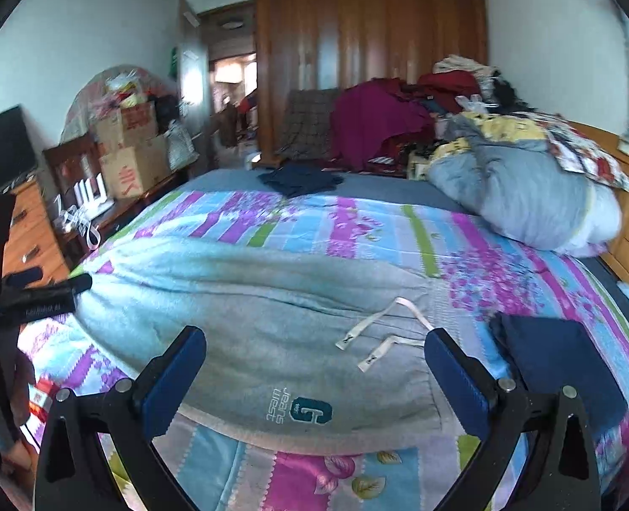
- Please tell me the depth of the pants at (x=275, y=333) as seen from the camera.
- 43.8 centimetres
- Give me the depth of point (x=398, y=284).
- 54.8 centimetres
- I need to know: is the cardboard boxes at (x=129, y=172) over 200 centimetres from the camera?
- no
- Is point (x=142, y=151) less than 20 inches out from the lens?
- no
